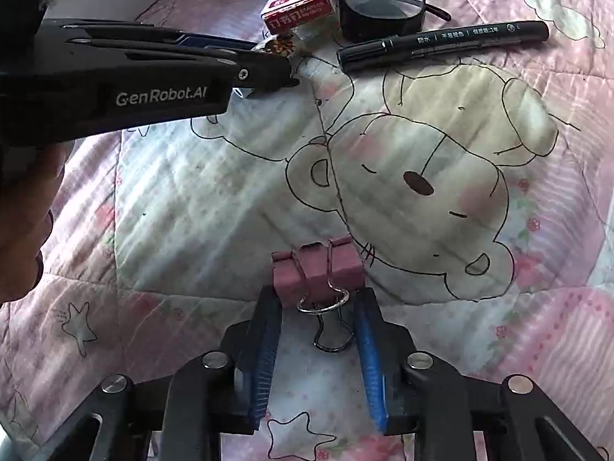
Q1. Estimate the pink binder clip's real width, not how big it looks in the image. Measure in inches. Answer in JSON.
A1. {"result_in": 1.2}

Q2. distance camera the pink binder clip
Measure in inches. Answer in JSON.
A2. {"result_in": 4.5}

